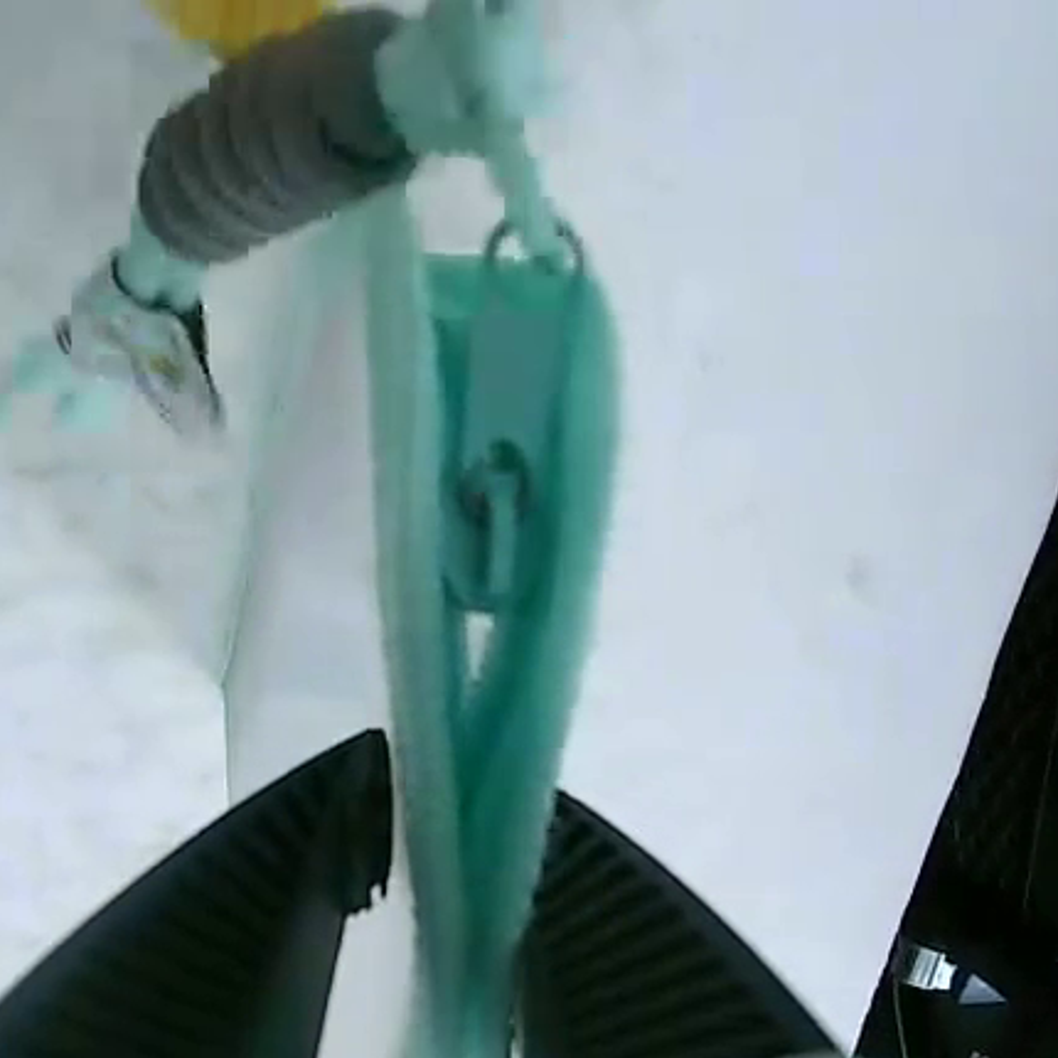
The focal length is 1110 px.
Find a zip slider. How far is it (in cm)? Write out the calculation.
Position in the image: (520, 330)
Edges: (459, 411), (557, 423)
Apparent size = √((557 − 459)² + (423 − 411)²) = 99 px
Physical size ≈ 1.0 cm
Distance = focal length × physical size ÷ apparent size = 1110 × 1.0 ÷ 99 = 11.2 cm
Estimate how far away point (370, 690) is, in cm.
32.9
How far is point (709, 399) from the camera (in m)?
0.391
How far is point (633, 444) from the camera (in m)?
0.379
